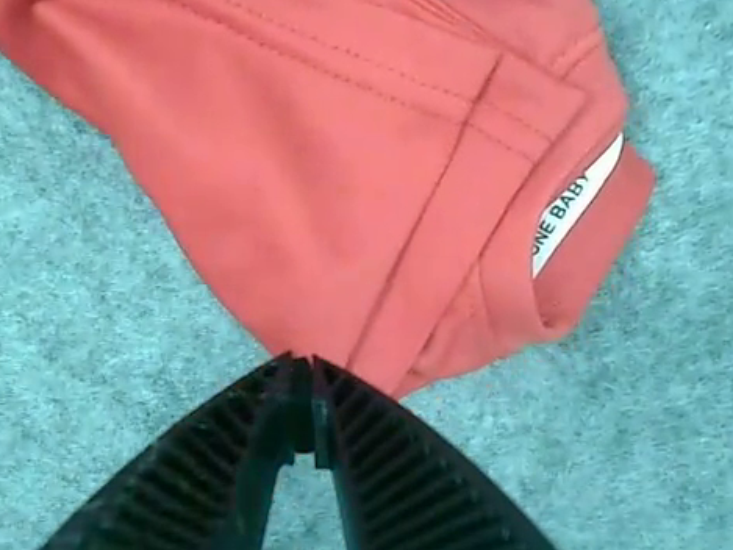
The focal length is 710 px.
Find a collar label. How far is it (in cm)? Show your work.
Location: (571, 216)
Edges: (532, 256), (620, 133)
Apparent span = √((620 − 532)² + (256 − 133)²) = 151 px
Physical span ≈ 3.8 cm
Distance = focal length × physical span / apparent span = 710 × 3.8 / 151 = 17.9 cm
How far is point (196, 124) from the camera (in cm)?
18.1
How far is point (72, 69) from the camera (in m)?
0.178
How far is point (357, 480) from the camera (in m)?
0.103
